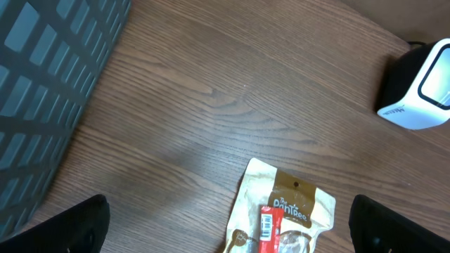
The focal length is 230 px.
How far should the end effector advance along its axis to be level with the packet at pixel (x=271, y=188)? 18.2 cm
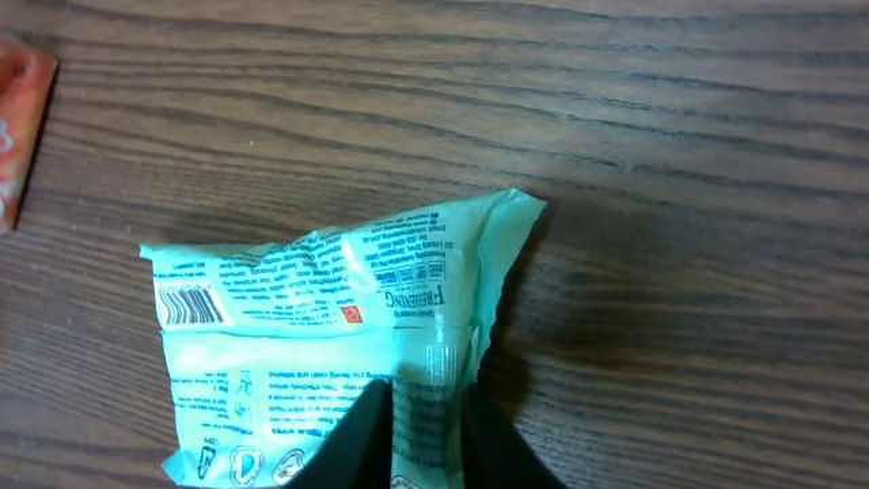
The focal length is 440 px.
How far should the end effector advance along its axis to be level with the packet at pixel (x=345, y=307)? 2.2 cm
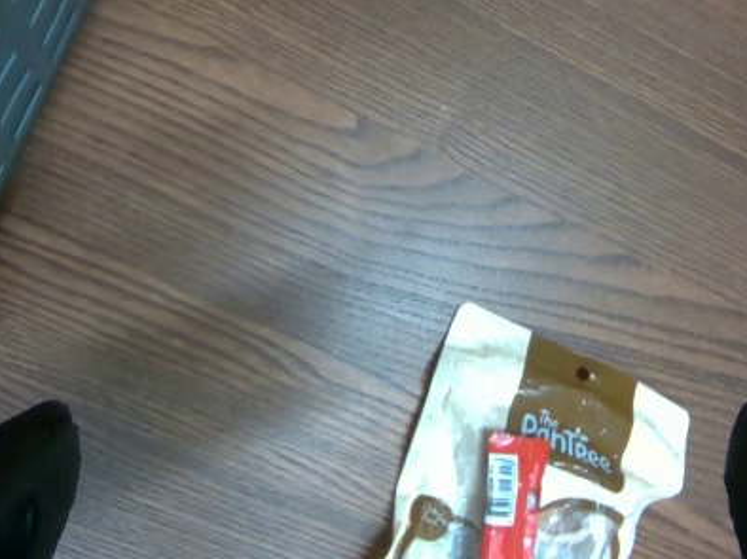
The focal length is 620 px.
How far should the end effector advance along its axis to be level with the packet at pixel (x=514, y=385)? 18.2 cm
